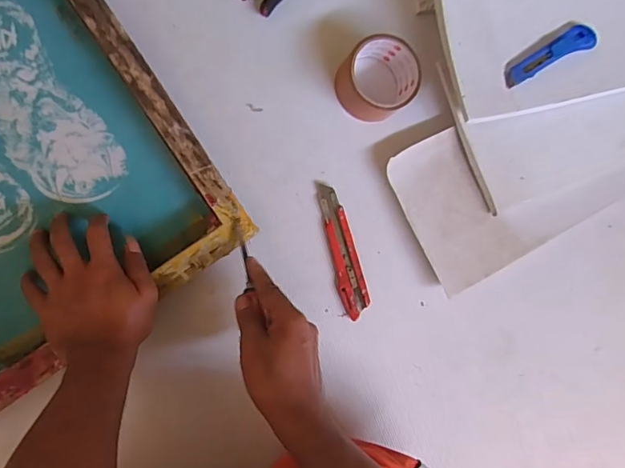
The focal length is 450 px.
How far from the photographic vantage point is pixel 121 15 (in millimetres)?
474

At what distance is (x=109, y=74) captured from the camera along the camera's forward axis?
0.474 m

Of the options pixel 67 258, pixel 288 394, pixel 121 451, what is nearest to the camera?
pixel 288 394

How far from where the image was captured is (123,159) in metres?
0.483

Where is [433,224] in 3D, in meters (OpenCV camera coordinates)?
(0.142, -0.012, 0.556)

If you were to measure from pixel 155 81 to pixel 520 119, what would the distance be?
424mm

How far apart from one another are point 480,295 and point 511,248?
0.239ft

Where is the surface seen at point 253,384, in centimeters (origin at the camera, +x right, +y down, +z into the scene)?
(-5.3, 13.2, 39.3)

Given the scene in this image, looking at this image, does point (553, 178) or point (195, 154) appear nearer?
point (195, 154)

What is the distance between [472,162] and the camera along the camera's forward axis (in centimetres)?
56.4

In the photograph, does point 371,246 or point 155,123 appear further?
point 371,246

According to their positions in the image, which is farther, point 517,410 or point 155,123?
point 517,410

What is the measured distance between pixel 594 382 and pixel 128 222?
0.620 m

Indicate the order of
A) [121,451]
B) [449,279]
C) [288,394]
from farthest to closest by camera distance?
[449,279], [121,451], [288,394]

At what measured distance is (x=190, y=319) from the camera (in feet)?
1.642

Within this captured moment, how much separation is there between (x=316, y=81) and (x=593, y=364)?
50.8 centimetres

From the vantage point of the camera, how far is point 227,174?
1.692 feet

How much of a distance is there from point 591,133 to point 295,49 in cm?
38.3

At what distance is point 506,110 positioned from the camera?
55.0 centimetres

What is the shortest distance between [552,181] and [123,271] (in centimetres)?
52.2

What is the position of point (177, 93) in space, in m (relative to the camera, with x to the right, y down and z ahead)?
(-0.157, -0.163, 0.498)

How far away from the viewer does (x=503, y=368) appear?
1.945 ft

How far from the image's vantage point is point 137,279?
43.6cm
